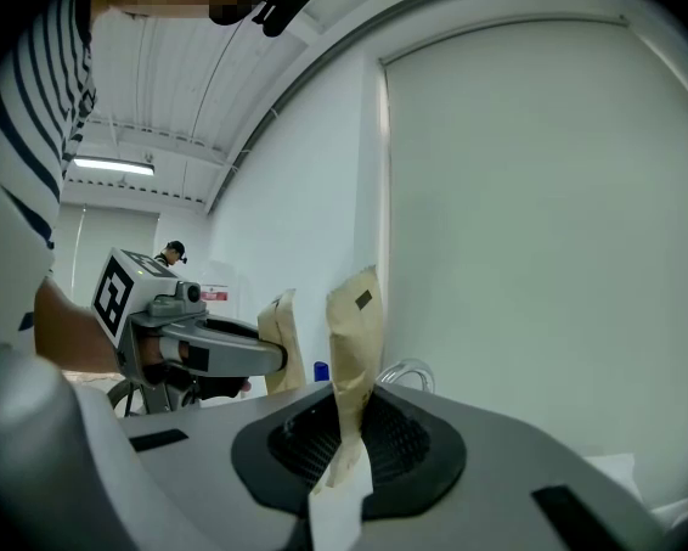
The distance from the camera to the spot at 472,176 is 44.0 cm.
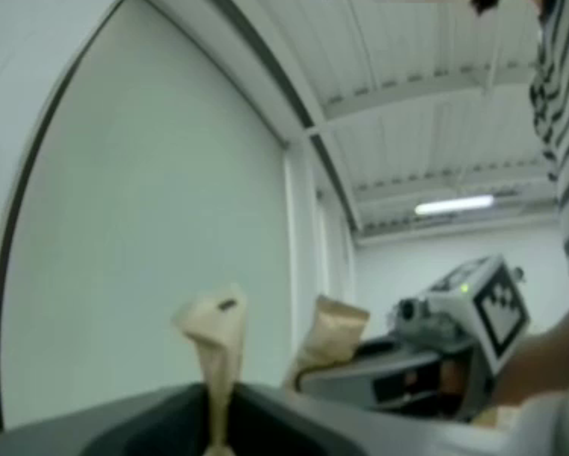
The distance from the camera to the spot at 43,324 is 24.4 cm.
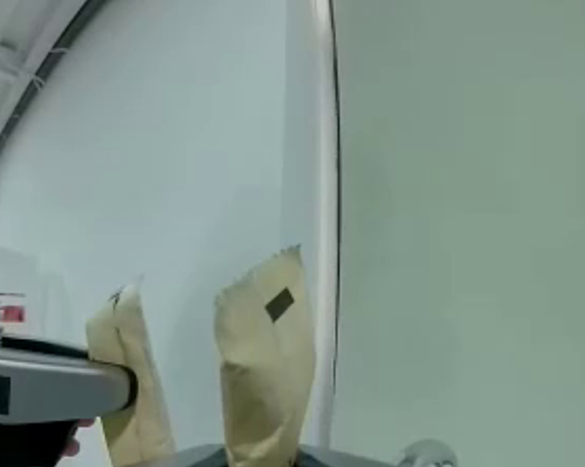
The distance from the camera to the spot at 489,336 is 42.5 cm.
